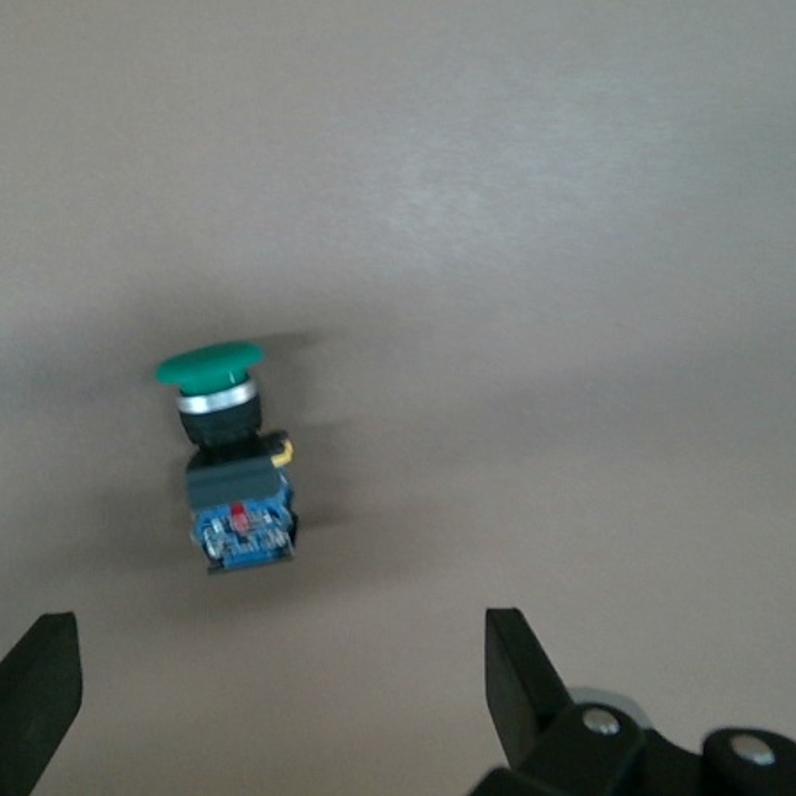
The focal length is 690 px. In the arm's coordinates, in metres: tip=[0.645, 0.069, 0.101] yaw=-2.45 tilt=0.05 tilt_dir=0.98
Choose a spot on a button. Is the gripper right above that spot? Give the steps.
Button: at (230, 458)
Going straight down, the gripper lands at: (310, 490)
Offset right in the picture ≈ -0.023 m
Offset up in the picture ≈ 0.022 m
Picture right, in the arm's axes = (cos(yaw), sin(yaw)) = (cos(-2.45), sin(-2.45)) = (-0.770, -0.638)
Picture up, in the arm's axes = (-sin(yaw), cos(yaw)) = (0.638, -0.770)
Move = offset right × picture right + offset up × picture up = -0.023 × (-0.770, -0.638) + 0.022 × (0.638, -0.770) = (0.032, -0.002) m
New position = tip + move = (0.645, 0.069) + (0.032, -0.002) = (0.677, 0.067) m
Distance to move = √(0.032² + (-0.002)²) = 0.032 m
Lined up (within 0.02 m)? 0.032 ≥ 0.02, so no
